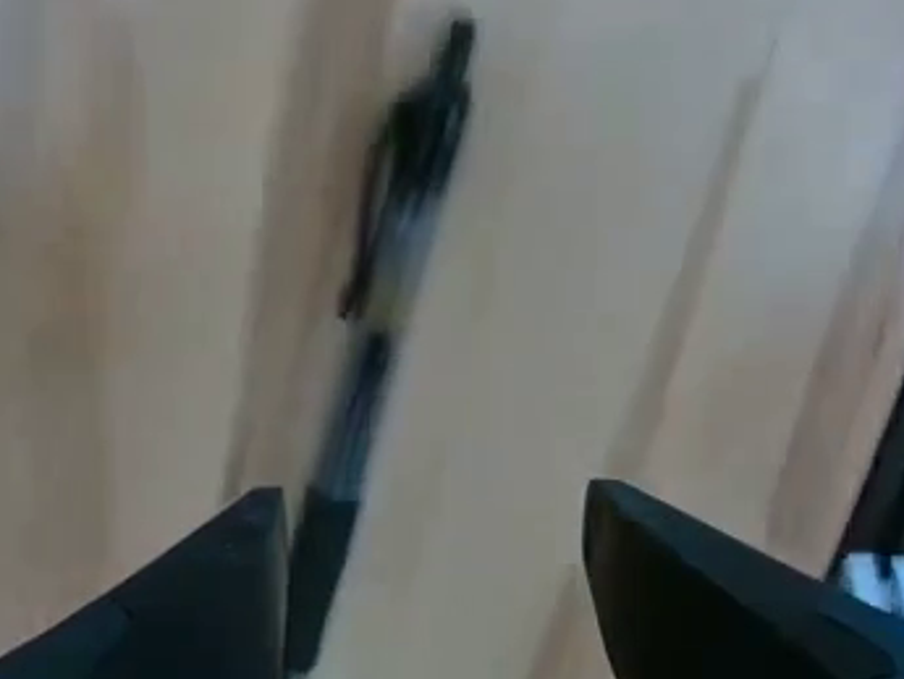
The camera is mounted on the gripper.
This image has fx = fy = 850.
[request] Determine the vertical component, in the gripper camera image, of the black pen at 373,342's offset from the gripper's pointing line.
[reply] You need 0.5 cm up.
